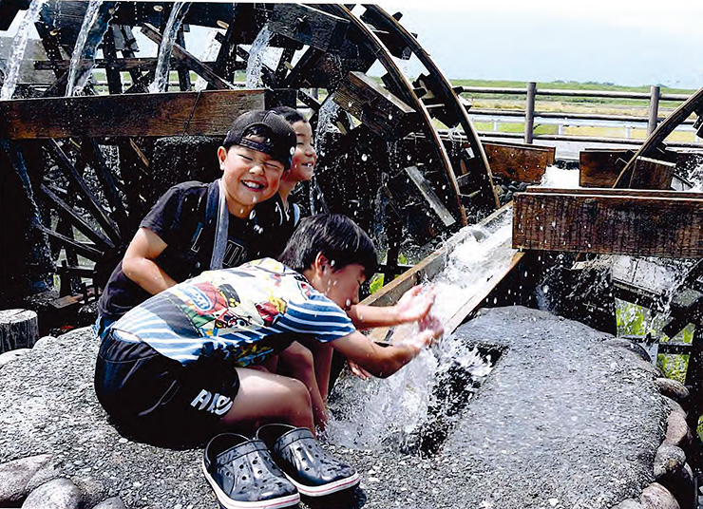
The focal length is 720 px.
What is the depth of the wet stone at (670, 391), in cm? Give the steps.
Edges: (654, 380), (688, 396)
Real size ≈ 15.5 cm
Size in pixels = sqrt((688 - 654)^2 + (396 - 380)^2) = 38 px
Distance from the camera = focal length * real size / size in pixels = 720 * 15.5 / 38 = 293.7 cm
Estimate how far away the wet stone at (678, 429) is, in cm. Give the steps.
Edges: (678, 411), (678, 446)
Real size ≈ 12.8 cm
Size in pixels = 446 - 411 = 35 px
Distance from the camera = focal length * real size / size in pixels = 720 * 12.8 / 35 = 263.3 cm
